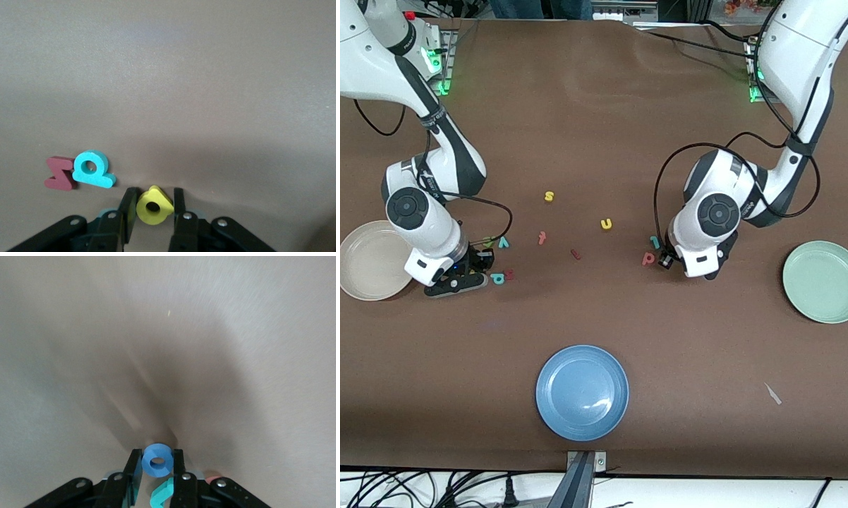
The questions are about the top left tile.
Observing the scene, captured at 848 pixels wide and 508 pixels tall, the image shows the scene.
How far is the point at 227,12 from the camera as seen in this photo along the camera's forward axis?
0.473 feet

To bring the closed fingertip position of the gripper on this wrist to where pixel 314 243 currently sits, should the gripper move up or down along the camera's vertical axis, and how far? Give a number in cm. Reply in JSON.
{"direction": "down", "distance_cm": 3.1}

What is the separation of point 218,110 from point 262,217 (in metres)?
0.090

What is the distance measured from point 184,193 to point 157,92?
80 mm

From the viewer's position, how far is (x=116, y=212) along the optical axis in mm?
120

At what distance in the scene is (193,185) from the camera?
15.7cm

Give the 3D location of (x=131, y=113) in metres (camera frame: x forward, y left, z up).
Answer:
(0.154, 0.029, 0.010)

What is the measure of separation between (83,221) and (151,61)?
11.3cm

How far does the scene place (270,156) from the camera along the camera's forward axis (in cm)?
15.2

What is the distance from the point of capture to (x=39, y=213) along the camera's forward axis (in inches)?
6.53

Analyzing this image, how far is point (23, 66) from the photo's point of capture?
156 millimetres

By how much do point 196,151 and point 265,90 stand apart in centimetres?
6.7

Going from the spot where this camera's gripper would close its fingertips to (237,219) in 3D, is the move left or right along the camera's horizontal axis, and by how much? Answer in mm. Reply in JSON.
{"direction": "right", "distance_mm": 64}

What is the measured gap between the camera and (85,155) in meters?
0.151

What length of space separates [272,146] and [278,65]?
2.34 inches

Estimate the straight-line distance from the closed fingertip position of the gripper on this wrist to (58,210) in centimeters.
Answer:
8.0

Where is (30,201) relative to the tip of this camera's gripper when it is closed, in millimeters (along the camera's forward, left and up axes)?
(1, 103, -2)

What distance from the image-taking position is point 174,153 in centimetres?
15.5

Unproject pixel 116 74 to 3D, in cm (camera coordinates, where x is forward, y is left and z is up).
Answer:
(15.2, 3.9, 3.9)

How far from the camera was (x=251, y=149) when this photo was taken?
0.498 feet

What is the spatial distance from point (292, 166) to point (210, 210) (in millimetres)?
71

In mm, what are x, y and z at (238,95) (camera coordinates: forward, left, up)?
(149, -50, 23)

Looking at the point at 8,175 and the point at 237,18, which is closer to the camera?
the point at 237,18
